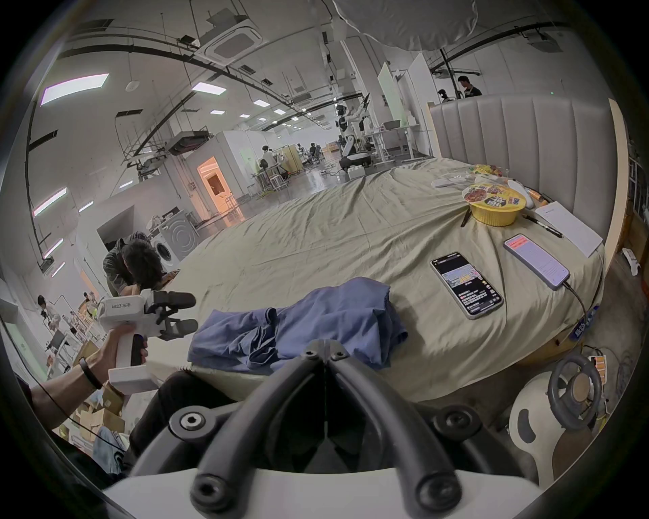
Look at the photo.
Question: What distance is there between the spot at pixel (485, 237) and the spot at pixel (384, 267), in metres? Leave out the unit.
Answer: 0.255

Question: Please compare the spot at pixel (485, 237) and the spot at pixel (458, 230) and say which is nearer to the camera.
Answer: spot at pixel (485, 237)

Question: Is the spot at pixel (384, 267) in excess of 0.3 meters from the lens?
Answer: yes

